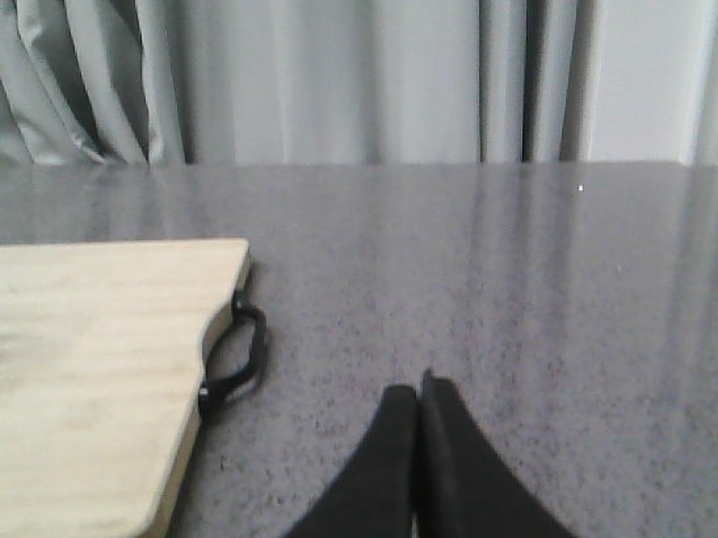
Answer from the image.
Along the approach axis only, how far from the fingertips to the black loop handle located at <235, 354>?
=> Approximately 20.3 cm
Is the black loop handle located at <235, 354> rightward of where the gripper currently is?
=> No
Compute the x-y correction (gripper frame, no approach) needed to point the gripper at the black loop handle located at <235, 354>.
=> Left: 9.8 cm, then down: 9.8 cm
